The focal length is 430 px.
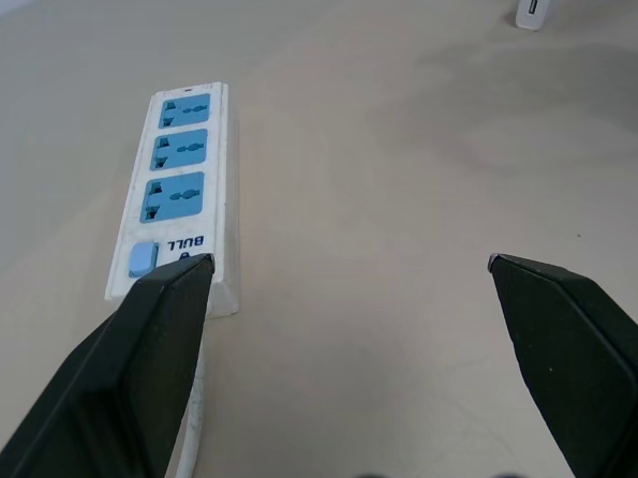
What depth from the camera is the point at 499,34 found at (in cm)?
35.4

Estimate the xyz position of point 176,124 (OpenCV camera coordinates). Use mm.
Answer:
(-89, -71, 260)

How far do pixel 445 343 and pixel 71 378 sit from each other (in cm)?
16.5

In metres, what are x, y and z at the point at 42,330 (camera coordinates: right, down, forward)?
(-0.147, 0.049, 0.219)

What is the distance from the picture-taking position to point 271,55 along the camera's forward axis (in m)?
0.365

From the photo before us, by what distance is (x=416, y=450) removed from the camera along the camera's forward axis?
0.168m

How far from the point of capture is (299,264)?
22.9 cm

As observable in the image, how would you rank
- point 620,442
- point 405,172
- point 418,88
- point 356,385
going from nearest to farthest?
point 620,442, point 356,385, point 405,172, point 418,88

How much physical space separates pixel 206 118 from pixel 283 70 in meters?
0.117

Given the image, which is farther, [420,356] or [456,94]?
[456,94]

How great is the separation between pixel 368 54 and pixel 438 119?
10.2cm

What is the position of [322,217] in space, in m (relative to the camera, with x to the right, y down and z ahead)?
(0.002, -0.013, 0.249)

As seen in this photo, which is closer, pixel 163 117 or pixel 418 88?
pixel 163 117

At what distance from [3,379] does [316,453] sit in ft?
0.525

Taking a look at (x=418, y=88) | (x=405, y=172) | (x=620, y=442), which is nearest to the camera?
(x=620, y=442)

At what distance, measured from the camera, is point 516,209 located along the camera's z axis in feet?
0.783

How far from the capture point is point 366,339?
0.200 meters

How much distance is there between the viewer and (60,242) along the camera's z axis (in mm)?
255

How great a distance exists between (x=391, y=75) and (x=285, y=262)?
18.8 cm

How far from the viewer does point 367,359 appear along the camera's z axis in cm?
19.3

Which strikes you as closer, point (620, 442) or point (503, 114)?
point (620, 442)

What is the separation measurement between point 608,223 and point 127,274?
0.246 metres

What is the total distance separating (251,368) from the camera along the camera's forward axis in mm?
196
